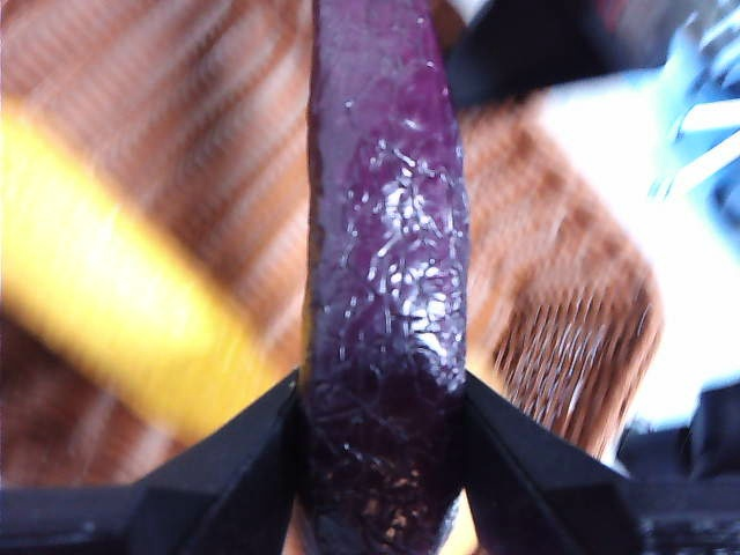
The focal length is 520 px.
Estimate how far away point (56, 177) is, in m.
0.171
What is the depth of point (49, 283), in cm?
16.6
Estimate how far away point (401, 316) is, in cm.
9.3
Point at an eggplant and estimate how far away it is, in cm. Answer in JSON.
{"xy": [386, 266], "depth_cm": 9.4}
